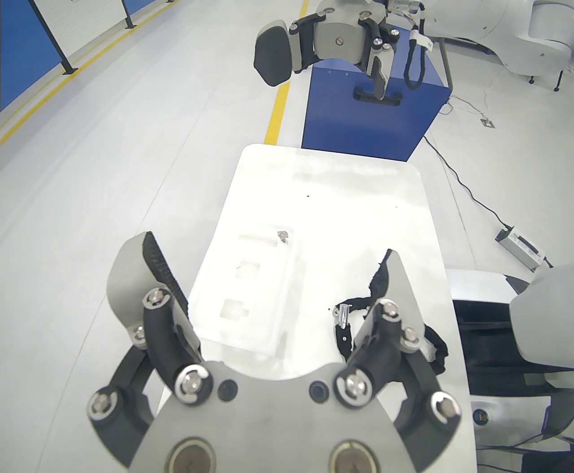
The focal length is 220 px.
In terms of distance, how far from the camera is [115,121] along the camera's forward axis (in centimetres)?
176.4

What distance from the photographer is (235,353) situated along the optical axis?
0.423 meters

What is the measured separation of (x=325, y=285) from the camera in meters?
0.502

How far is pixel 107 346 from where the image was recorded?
0.935 metres

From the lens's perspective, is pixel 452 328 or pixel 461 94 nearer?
pixel 452 328

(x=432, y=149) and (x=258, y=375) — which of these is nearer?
(x=258, y=375)

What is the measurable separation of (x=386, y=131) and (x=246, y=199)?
1.737ft

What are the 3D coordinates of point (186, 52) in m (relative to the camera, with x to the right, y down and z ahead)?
(-1.055, -2.245, 2.427)

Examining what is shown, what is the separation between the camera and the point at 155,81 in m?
2.091

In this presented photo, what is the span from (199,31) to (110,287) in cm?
408.4

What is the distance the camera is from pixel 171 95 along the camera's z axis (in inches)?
77.07

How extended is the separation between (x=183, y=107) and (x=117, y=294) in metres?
2.277

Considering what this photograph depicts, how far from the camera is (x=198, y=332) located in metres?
0.408

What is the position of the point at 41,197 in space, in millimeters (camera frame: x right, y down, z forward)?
(-1610, -299, 1365)

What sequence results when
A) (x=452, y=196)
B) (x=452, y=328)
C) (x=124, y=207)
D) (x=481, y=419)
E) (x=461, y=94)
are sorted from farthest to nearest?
(x=461, y=94), (x=452, y=196), (x=124, y=207), (x=481, y=419), (x=452, y=328)

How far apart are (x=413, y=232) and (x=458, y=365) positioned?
32.4cm

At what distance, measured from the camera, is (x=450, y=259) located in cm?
122.6

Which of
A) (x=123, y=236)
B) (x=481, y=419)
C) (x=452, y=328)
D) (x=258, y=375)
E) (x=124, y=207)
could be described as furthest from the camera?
(x=124, y=207)

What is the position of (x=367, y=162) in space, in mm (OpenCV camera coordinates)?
(311, -262, 711)

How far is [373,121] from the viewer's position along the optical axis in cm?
68.9

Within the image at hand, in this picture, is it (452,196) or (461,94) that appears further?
(461,94)

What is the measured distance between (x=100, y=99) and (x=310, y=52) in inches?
106.23

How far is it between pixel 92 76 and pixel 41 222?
2.025 metres
